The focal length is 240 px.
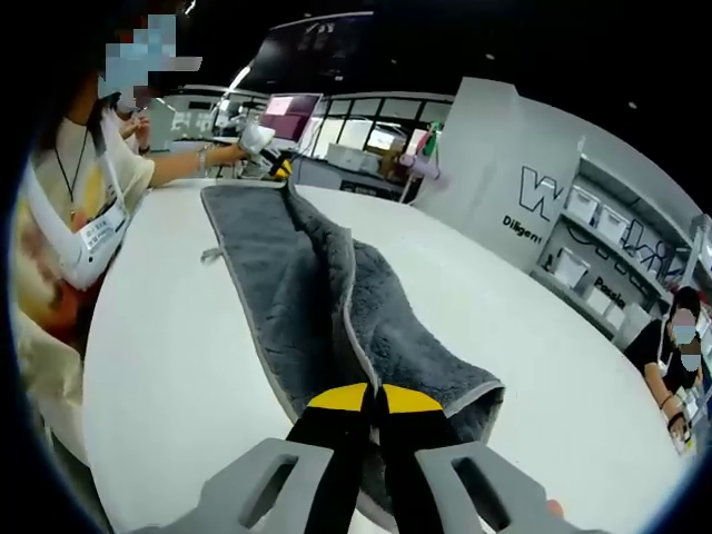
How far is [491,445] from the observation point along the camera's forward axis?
0.14 meters

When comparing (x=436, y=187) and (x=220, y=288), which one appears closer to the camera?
(x=220, y=288)

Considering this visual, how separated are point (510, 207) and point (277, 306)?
273.7cm

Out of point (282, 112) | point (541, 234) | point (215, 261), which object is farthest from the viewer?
point (541, 234)

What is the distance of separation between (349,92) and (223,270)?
20.279ft

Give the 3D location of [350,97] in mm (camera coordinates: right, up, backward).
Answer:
(-448, 4346, -4447)

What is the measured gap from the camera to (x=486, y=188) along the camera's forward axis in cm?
233.8

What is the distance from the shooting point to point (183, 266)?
212 mm

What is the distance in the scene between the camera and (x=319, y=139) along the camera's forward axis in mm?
5411

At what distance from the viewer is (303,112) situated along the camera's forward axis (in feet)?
2.44

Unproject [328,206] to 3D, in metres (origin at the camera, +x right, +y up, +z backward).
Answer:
(-0.116, 0.202, -0.644)

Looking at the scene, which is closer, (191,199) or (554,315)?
(191,199)

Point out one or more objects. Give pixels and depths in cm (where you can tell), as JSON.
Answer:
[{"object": "white table", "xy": [167, 366]}, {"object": "small loop tag", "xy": [209, 257], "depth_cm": 24.7}, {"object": "sleeve", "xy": [136, 169]}, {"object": "dark grey towel", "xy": [334, 296]}]

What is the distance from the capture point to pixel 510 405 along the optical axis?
0.19m

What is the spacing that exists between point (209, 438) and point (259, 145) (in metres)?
0.59

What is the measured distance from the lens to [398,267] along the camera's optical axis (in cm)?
41.3

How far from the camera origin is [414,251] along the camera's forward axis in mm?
526

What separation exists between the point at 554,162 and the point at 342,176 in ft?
7.76
